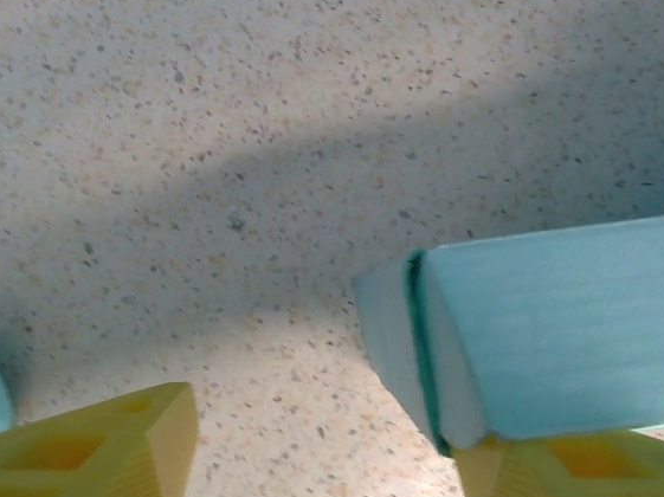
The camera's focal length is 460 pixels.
Say how far the surface at [121, 72] is from the surface at [297, 32]. Answer in cm. No need to be exact. Write numbers in words.
Eight centimetres
Say how far the surface at [144, 439] is from the surface at [39, 343]. Answer in cm. No need to be exact. Write numbers in words.
Fifteen centimetres
Say how far the surface at [210, 417] is from the surface at [556, 182]. Answer in cm. No need to be exact. Write numbers in words.
Eighteen centimetres
Estimate the camera's range to the surface at [478, 304]. Answer in cm. No need to be exact. Write numbers in words.
Seven centimetres
How far from the camera would you say the surface at [297, 32] is in cm? No need to be exact. Write numbers in words.
Twenty-one centimetres
The surface at [39, 343] closer than 10 centimetres to the lens? True or false?
False
